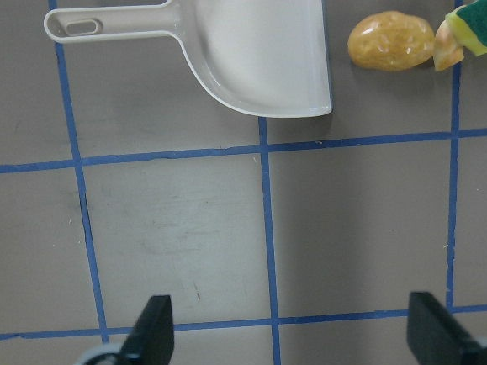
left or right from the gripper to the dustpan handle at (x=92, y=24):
Left
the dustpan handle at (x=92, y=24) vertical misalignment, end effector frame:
0.164 m up
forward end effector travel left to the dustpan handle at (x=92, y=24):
0.274 m
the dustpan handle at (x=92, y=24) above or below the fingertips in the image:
Above
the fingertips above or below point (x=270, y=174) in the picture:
Below
